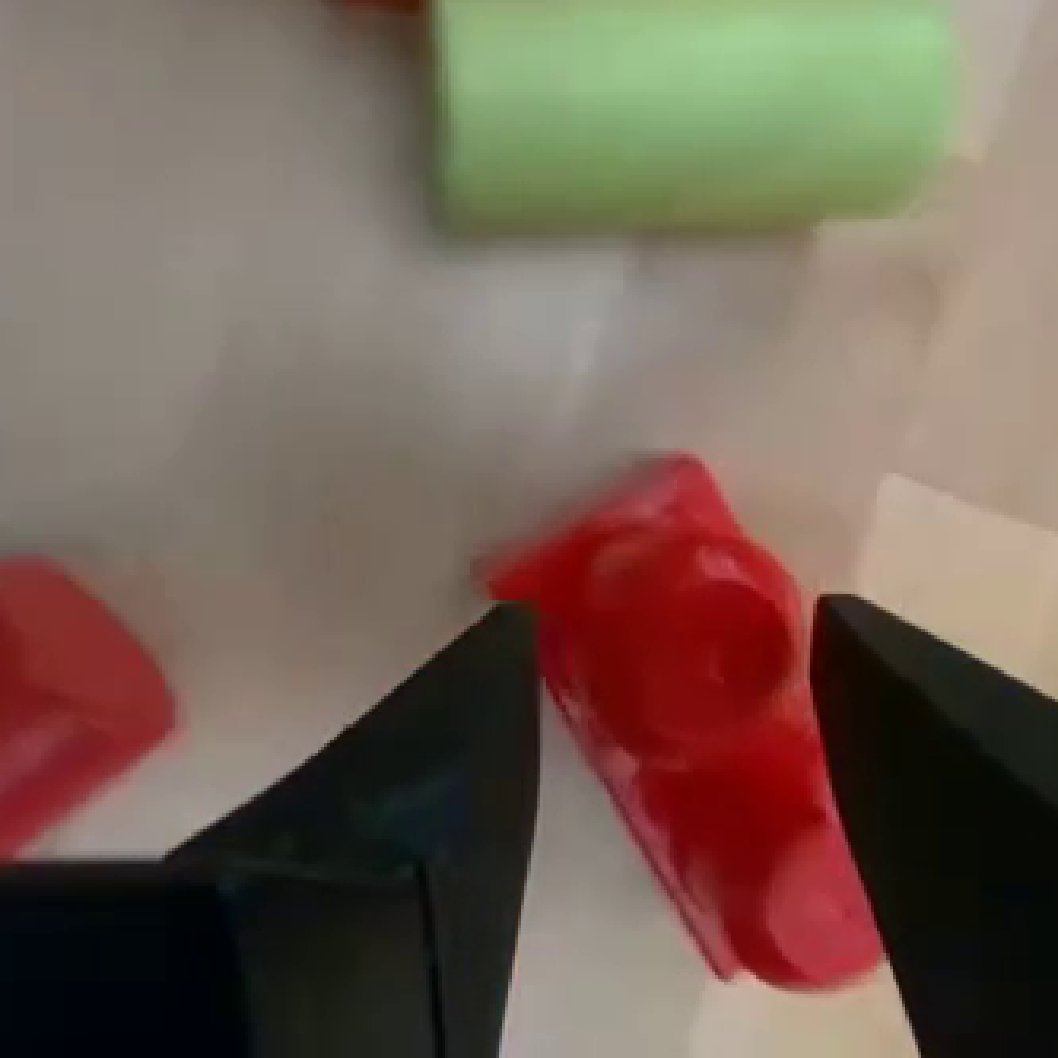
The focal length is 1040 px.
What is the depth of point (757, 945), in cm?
11.9
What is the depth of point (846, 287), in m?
0.150
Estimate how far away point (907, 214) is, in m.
0.152
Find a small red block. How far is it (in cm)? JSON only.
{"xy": [684, 694], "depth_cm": 11.9}
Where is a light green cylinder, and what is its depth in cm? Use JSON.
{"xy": [697, 100], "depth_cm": 11.7}
